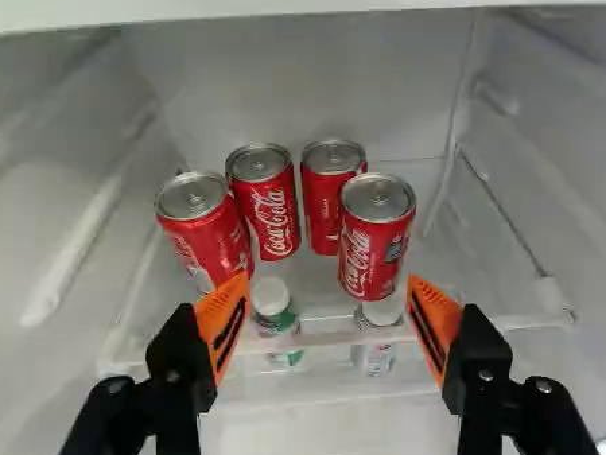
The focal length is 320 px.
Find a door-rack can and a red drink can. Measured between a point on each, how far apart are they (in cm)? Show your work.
Door-rack can: at (194, 205), depth ≈ 23.4 cm
Red drink can: at (379, 202), depth ≈ 23.0 cm
Gap across the image ≈ 13.4 cm
Depth gap = 23.4 − 23.0 = 0.4 cm
Total distance = √(gap across the image² + depth gap²) = √(13.4² + 0.4²) = 13.4 cm
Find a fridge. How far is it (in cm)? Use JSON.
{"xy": [525, 54], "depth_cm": 30.0}
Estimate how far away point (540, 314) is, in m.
0.280
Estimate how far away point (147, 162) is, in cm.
34.4
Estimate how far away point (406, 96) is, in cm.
39.5
